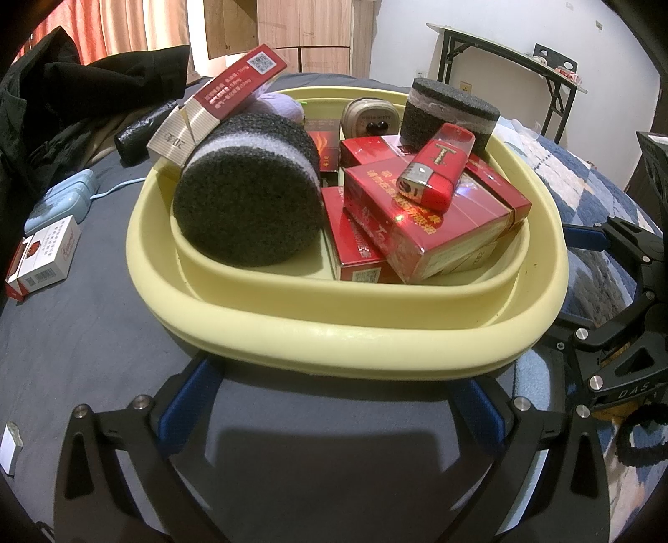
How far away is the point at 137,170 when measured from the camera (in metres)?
0.181

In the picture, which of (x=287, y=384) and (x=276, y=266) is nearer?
(x=287, y=384)

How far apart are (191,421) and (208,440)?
0.016 m

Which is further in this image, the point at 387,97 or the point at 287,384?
the point at 387,97

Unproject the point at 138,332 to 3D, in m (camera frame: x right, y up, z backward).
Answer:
(-0.098, -0.029, -0.101)

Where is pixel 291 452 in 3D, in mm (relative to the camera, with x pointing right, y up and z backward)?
(-16, -68, -81)

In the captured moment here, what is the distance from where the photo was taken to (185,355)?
9.8cm

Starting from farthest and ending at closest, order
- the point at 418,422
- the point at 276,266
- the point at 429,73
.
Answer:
1. the point at 429,73
2. the point at 276,266
3. the point at 418,422

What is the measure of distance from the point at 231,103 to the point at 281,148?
0.042 metres

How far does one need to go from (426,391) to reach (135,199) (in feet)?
0.769

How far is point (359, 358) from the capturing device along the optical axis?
0.208ft

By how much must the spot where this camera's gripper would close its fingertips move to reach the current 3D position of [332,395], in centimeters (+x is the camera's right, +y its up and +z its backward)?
(0.0, -1.3, 3.6)

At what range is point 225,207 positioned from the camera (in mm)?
94

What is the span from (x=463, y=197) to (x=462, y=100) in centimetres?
6.7

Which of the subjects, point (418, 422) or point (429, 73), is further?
point (429, 73)

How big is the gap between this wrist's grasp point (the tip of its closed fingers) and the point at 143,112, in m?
0.330

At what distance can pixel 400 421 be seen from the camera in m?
0.089

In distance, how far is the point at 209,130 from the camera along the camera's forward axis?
9.1 centimetres

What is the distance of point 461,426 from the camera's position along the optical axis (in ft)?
0.285

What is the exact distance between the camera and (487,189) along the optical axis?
0.100m

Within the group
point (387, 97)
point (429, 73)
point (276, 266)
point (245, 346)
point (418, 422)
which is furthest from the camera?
point (429, 73)

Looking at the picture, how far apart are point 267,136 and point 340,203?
0.150 feet

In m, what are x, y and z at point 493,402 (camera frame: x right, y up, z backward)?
(0.054, -0.043, -0.066)

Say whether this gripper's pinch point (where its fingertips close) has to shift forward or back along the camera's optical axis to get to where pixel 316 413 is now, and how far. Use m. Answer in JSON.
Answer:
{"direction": "back", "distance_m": 0.040}

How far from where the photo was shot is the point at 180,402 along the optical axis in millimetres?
69

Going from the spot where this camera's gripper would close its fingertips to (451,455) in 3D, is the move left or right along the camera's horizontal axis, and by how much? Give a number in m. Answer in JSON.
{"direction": "right", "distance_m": 0.049}

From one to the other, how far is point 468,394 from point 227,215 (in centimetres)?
11.8
